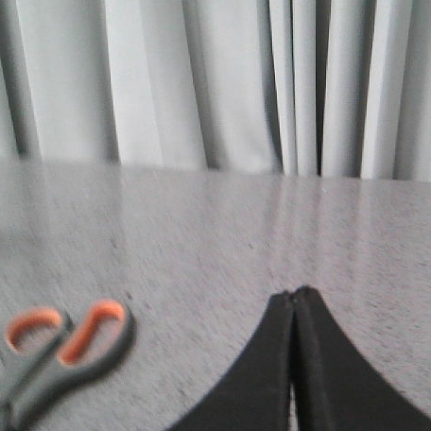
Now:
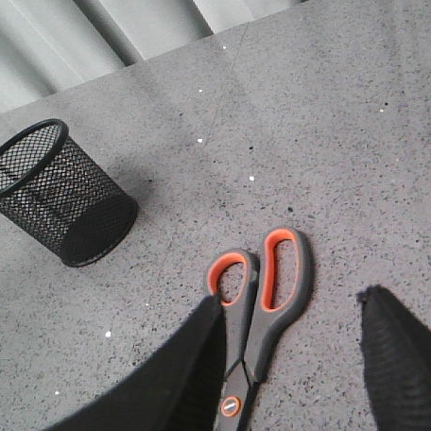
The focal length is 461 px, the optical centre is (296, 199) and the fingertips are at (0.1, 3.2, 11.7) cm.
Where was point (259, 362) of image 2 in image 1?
[27, 408]
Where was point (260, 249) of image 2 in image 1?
[81, 314]
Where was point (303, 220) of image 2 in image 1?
[139, 308]
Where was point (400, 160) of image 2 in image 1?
[248, 285]
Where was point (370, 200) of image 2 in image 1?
[210, 307]
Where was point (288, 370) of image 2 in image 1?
[57, 428]
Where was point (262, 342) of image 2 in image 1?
[40, 391]
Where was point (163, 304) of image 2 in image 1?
out of view
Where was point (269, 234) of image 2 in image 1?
[97, 303]
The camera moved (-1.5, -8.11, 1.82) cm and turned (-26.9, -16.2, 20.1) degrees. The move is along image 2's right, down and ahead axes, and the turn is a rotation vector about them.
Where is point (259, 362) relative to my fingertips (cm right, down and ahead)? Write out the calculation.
Match in image 1: (27, 408)
Lens distortion: small
With the camera's turn undone = (27, 408) rotated by (26.9, 16.2, -20.1) degrees = (234, 216)
Shift in y = 216 - 362 = -146 px
Pixels from centre = 216 - 199 = 17 px
Depth = (focal length * move down - pixels from centre * move ahead) / shift = (461 * (-8.11) - 17 * 1.82) / (-146) = (-3738.71 - 30.94) / (-146) = -3769.65 / (-146) = 25.8 cm
Right of the camera = (x - centre x) * depth / focal length = (259 - 296) * 25.8 / 461 = -2.1 cm
Down from the camera = (y - centre y) * depth / focal length = (362 - 199) * 25.8 / 461 = 9.1 cm
From the fingertips = (right, down, depth) - fingertips = (-2.1, 9.1, 25.8) - (0.1, 3.2, 11.7) = (-2.2, 5.9, 14.1) cm
Between the fingers? no
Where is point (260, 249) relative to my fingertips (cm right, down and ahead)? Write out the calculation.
Match in image 1: (81, 314)
Lens distortion: small
With the camera's turn undone = (81, 314) rotated by (26.9, 16.2, -20.1) degrees = (238, 135)
Shift in y = 135 - 249 = -114 px
Pixels from centre = 135 - 199 = -64 px
Depth = (focal length * move down - pixels from centre * move ahead) / shift = (461 * (-8.11) - (-64) * 1.82) / (-114) = (-3738.71 - (-116.48)) / (-114) = -3622.23 / (-114) = 31.8 cm
Right of the camera = (x - centre x) * depth / focal length = (260 - 296) * 31.8 / 461 = -2.5 cm
Down from the camera = (y - centre y) * depth / focal length = (249 - 199) * 31.8 / 461 = 3.4 cm
From the fingertips = (right, down, depth) - fingertips = (-2.5, 3.4, 31.8) - (0.1, 3.2, 11.7) = (-2.6, 0.2, 20.1) cm
Between the fingers? no
